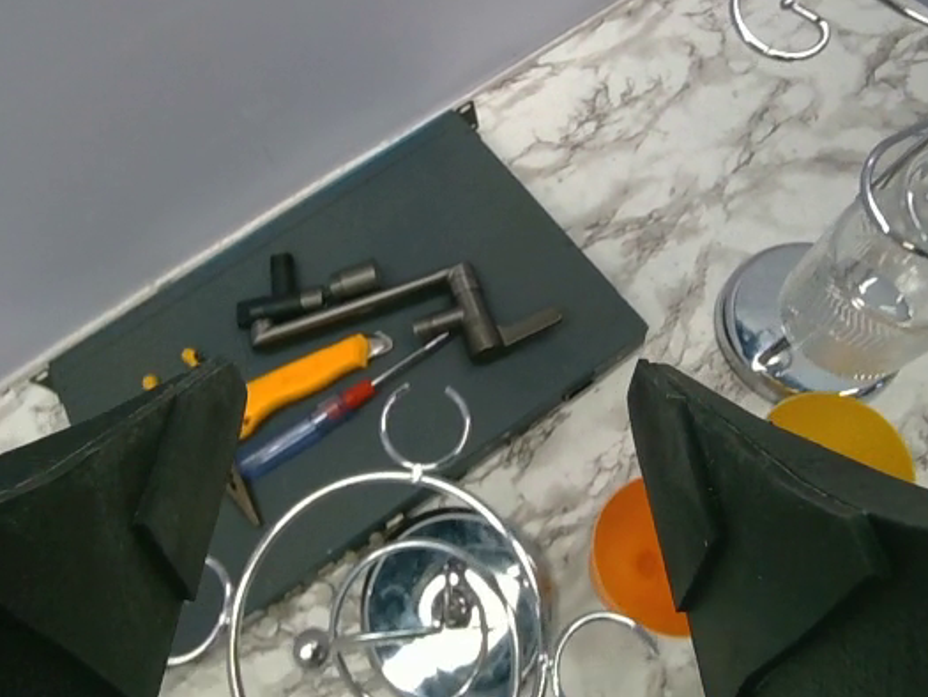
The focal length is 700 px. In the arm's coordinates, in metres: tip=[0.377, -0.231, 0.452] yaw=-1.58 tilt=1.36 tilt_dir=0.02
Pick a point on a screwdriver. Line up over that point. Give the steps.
Screwdriver: pixel (273, 453)
Going straight down, the gripper lands at: (525, 569)
Offset right in the picture ≈ -0.190 m
Offset up in the picture ≈ 0.083 m
Picture right, in the arm's axes = (cos(yaw), sin(yaw)) = (cos(-1.58), sin(-1.58)) = (-0.009, -1.000)
Picture up, in the arm's axes = (-sin(yaw), cos(yaw)) = (1.000, -0.009)
Move = offset right × picture right + offset up × picture up = -0.190 × (-0.009, -1.000) + 0.083 × (1.000, -0.009) = (0.085, 0.189) m
Target = tip + move = (0.377, -0.231) + (0.085, 0.189) = (0.462, -0.042) m
Distance to move = √(0.085² + 0.189²) = 0.207 m
Lined up already (within 0.02 m)? 0.207 ≥ 0.02, so no
